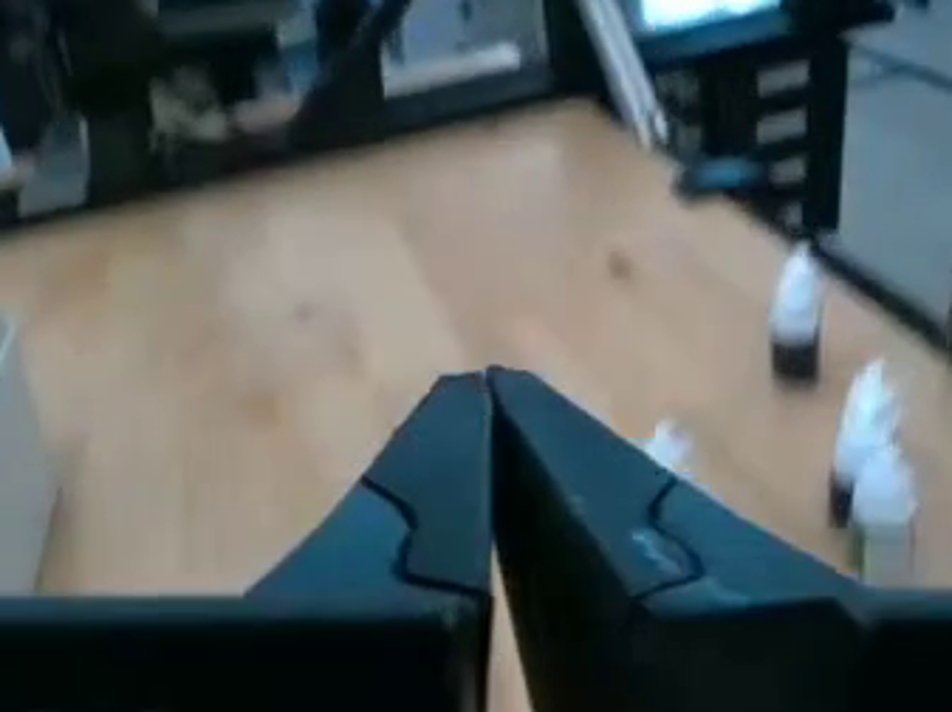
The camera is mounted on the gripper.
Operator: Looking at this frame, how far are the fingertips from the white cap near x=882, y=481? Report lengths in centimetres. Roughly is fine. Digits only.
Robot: 24
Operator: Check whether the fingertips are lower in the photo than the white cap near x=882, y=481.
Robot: no
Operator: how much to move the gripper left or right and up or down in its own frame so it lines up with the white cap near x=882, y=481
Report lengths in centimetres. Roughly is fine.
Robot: right 15, down 12
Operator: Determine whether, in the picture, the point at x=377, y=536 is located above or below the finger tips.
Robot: below
